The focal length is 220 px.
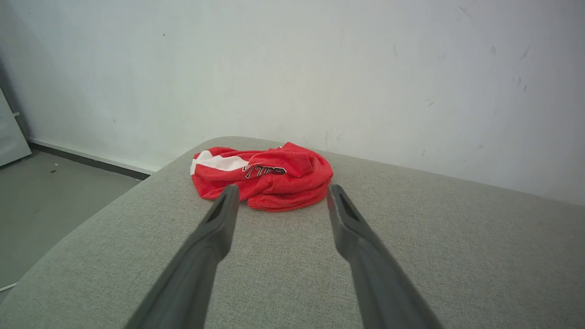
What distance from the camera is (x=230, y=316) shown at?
20.6 cm

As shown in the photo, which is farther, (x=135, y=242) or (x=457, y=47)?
(x=457, y=47)

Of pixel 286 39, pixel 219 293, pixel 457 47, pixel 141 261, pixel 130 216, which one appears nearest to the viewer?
pixel 219 293

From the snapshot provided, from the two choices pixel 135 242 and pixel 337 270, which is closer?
pixel 337 270

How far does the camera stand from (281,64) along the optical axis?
0.61 m

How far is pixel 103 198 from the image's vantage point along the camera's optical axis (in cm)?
93.9

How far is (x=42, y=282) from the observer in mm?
232

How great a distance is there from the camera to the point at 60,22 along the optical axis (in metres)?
0.76

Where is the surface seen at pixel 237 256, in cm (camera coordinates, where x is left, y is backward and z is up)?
(6.0, -25.7, -11.1)

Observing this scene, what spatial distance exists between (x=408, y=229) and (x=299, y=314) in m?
0.18

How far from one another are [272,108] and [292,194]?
41.9 centimetres

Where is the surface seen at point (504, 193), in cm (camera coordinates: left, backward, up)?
(-41.4, -42.1, -6.9)

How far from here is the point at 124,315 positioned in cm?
20.4

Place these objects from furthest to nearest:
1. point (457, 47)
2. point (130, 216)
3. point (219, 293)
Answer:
point (457, 47)
point (130, 216)
point (219, 293)

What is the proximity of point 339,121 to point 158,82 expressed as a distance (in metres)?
0.61

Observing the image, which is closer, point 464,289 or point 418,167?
point 464,289

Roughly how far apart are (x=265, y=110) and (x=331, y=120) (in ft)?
0.65

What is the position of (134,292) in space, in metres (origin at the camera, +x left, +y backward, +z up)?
(0.158, -0.223, -0.136)

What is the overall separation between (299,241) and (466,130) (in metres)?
0.54

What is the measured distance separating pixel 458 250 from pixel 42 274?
49.2 cm

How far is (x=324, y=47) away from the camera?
56.2 cm

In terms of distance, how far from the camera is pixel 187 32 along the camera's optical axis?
64.5 centimetres

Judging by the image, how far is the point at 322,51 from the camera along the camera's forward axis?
1.860ft
